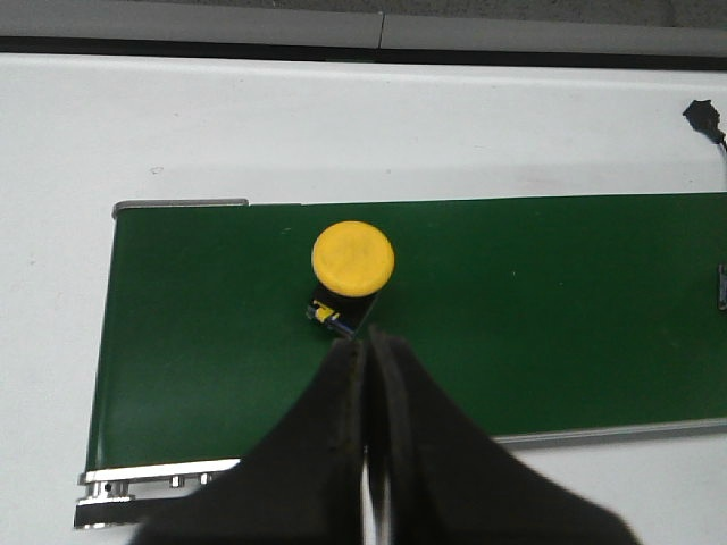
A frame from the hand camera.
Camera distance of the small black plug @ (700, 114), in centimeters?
Approximately 50.3 cm
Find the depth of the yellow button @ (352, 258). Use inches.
Approximately 10.6 in
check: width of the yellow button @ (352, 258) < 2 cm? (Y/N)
N
